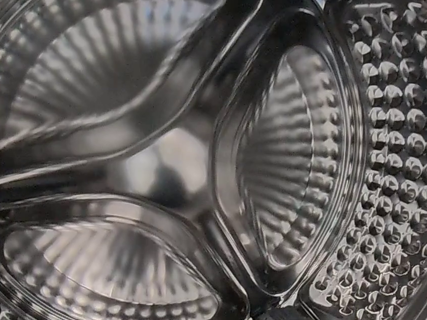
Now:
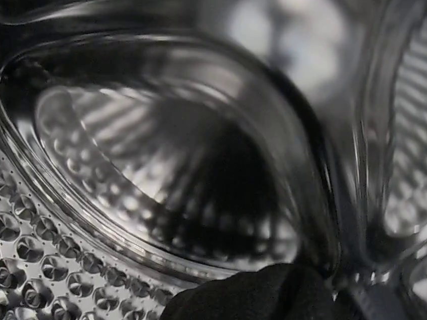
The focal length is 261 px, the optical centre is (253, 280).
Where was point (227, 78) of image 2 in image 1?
[130, 208]
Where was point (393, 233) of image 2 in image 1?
[281, 267]
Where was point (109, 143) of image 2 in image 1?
[60, 261]
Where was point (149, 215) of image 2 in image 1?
[100, 307]
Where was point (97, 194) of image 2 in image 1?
[57, 299]
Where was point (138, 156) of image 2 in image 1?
[82, 266]
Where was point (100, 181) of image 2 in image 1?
[57, 289]
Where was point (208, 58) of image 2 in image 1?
[115, 198]
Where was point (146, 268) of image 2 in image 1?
out of view
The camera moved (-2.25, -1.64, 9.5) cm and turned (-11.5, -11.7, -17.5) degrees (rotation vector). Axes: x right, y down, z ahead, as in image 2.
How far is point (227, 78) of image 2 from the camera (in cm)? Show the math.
Same point in image 1: (130, 208)
Lens distortion: too large to triangulate
Depth ≈ 14.2 cm
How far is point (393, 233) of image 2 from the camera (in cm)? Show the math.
Same point in image 1: (281, 267)
Lens distortion: too large to triangulate
Depth ≈ 25.0 cm
